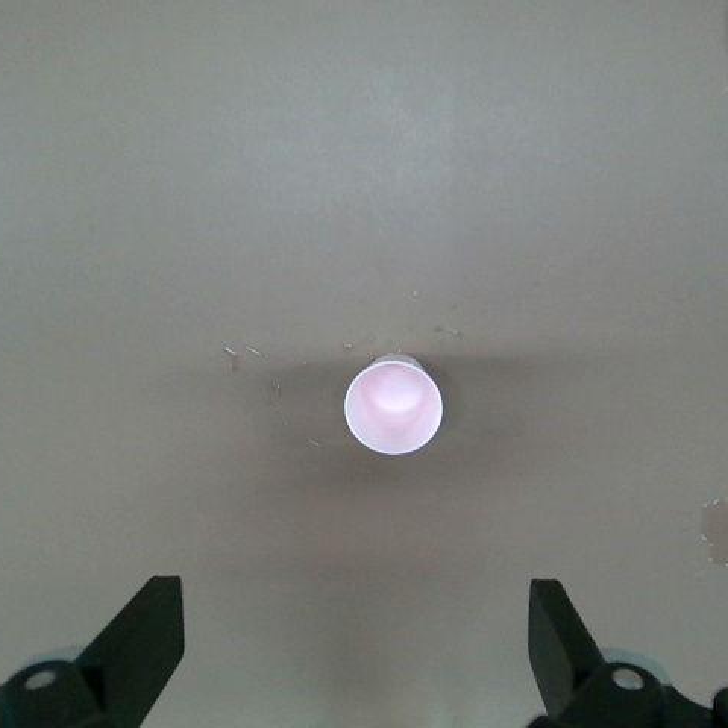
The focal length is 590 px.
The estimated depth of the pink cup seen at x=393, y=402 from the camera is fifty-three centimetres.
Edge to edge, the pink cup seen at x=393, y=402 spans nine centimetres.
